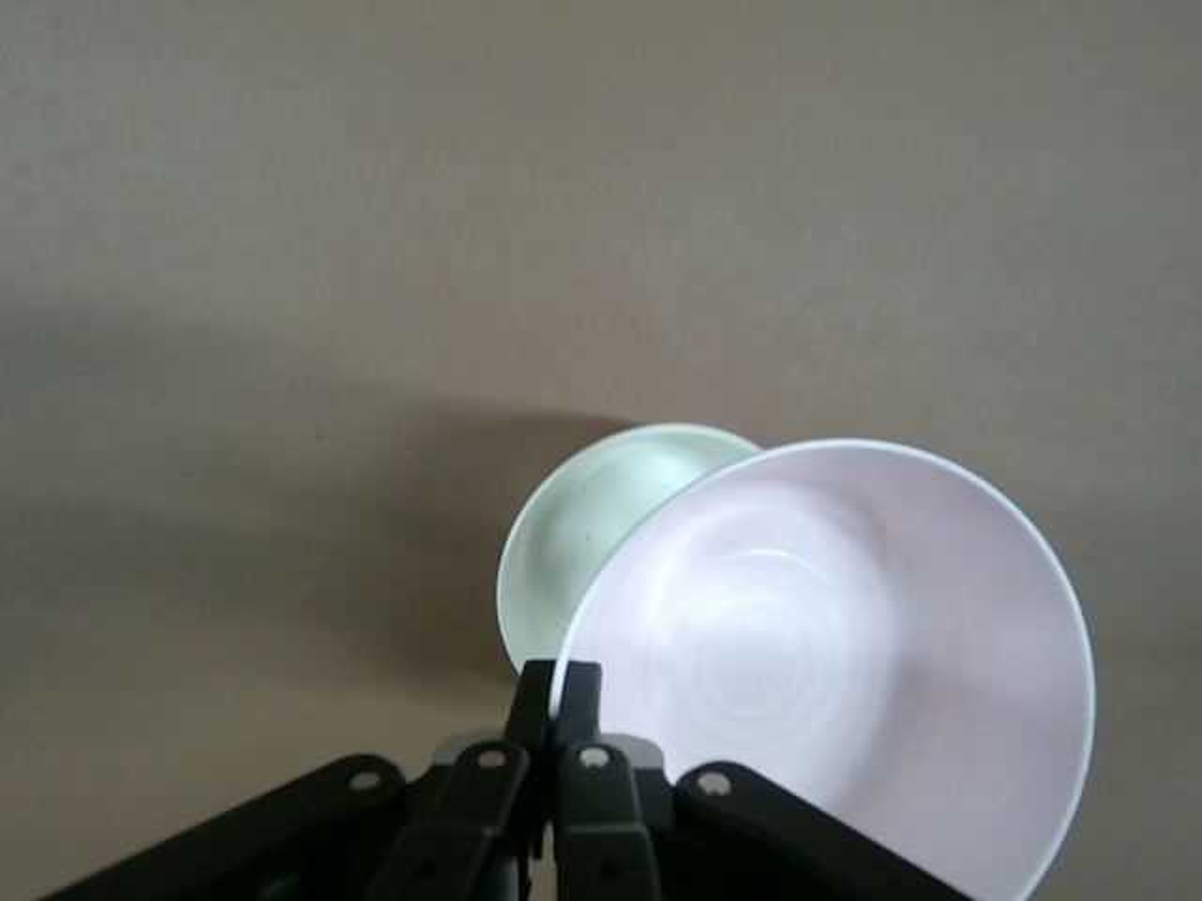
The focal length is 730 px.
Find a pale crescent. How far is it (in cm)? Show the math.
Position in the image: (585, 535)
Edges: (498, 621), (692, 424)
Span in the image = √((692 − 498)² + (621 − 424)²) = 276 px
Physical span ≈ 10.3 cm
Distance from the camera = focal length × physical span ÷ span in the image = 730 × 10.3 ÷ 276 = 27.2 cm
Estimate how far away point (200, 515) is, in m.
0.268
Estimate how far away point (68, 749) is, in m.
0.274
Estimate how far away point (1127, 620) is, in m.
0.344
